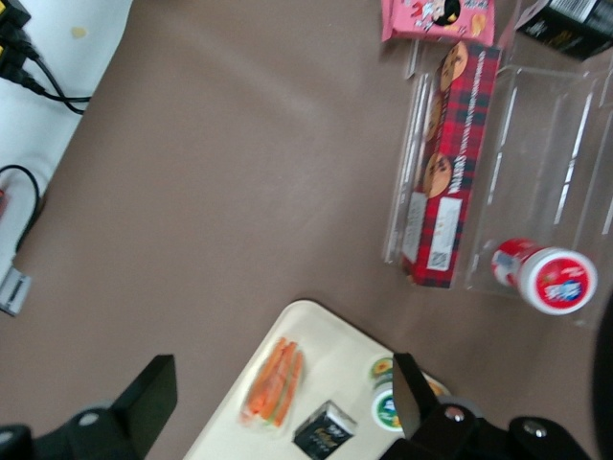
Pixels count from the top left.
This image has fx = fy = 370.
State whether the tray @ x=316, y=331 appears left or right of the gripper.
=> right
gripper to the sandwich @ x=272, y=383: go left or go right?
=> left
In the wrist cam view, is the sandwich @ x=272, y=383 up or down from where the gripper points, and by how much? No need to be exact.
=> down: 17 cm
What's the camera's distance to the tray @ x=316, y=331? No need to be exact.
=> 51 cm
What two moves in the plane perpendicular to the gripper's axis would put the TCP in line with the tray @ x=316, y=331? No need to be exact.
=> right: 2 cm, down: 13 cm
